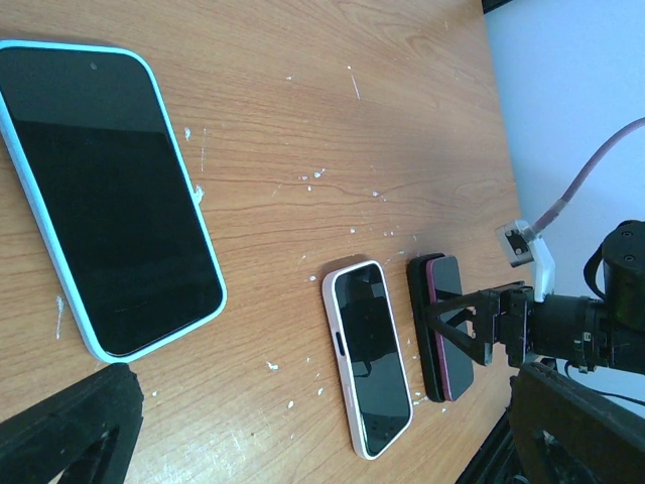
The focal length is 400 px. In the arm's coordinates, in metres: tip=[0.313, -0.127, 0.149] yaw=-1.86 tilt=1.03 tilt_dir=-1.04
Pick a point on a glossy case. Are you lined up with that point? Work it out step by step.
Glossy case: at (16, 153)
Spot straight below the gripper: (105, 365)
Offset right in the image ≈ -0.051 m
Offset up in the image ≈ 0.087 m
Image right, in the arm's axes = (cos(yaw), sin(yaw)) = (cos(-1.86), sin(-1.86)) = (-0.285, -0.958)
Image up, in the arm's axes = (-sin(yaw), cos(yaw)) = (0.958, -0.285)
Move = offset right × image right + offset up × image up = -0.051 × (-0.285, -0.958) + 0.087 × (0.958, -0.285) = (0.098, 0.024) m
Goal = tip + move = (0.313, -0.127) + (0.098, 0.024) = (0.411, -0.103) m
Distance to move = √(0.098² + 0.024²) = 0.101 m
Lined up (within 0.02 m)? 0.101 ≥ 0.02, so no
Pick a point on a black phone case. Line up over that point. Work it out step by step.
Black phone case: at (417, 282)
Spot straight below the gripper: (105, 365)
Offset right in the image ≈ 0.283 m
Offset up in the image ≈ 0.069 m
Image right, in the arm's axes = (cos(yaw), sin(yaw)) = (cos(-1.86), sin(-1.86)) = (-0.285, -0.958)
Image up, in the arm's axes = (-sin(yaw), cos(yaw)) = (0.958, -0.285)
Move = offset right × image right + offset up × image up = 0.283 × (-0.285, -0.958) + 0.069 × (0.958, -0.285) = (-0.015, -0.291) m
Goal = tip + move = (0.313, -0.127) + (-0.015, -0.291) = (0.298, -0.418) m
Distance to move = √((-0.015)² + (-0.291)²) = 0.291 m
Already lined up (within 0.02 m)? 0.291 ≥ 0.02, so no
